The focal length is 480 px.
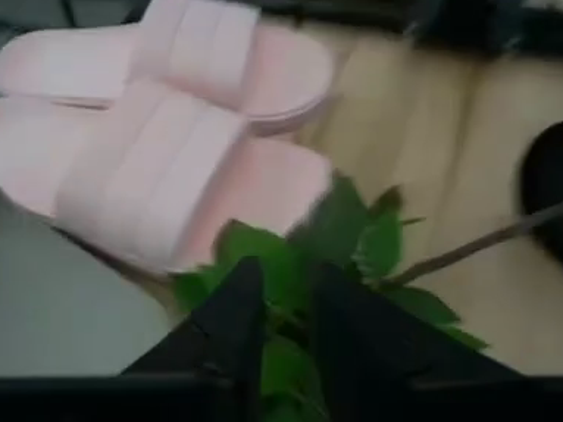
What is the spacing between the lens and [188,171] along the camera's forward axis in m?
0.244

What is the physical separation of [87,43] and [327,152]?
25.1 centimetres

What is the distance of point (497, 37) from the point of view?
54.6 cm

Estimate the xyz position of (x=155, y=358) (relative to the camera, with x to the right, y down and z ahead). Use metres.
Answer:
(-0.017, 0.020, 0.063)

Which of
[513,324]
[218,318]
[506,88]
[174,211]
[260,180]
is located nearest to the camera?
[218,318]

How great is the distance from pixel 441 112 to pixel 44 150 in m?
0.393

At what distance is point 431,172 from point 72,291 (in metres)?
0.350

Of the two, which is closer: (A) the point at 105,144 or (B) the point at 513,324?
(A) the point at 105,144

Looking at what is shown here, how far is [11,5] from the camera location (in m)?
2.321

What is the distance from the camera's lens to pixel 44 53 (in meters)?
0.351

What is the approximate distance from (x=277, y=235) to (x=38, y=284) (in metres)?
0.132

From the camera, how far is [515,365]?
369 millimetres

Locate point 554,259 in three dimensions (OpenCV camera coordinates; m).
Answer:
(0.225, 0.040, 0.412)

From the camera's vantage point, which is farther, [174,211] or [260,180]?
[260,180]

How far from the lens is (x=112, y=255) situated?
0.259m

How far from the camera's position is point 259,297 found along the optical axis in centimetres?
8.5

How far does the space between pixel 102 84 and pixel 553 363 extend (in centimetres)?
38.6

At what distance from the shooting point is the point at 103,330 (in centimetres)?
22.8

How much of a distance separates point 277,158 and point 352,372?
0.695 feet

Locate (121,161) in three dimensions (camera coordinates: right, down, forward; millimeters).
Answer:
(-84, -26, 242)

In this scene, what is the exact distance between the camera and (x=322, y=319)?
92 millimetres

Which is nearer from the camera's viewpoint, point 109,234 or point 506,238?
point 109,234

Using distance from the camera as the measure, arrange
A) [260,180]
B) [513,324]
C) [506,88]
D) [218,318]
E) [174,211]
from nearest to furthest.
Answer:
[218,318]
[174,211]
[260,180]
[513,324]
[506,88]
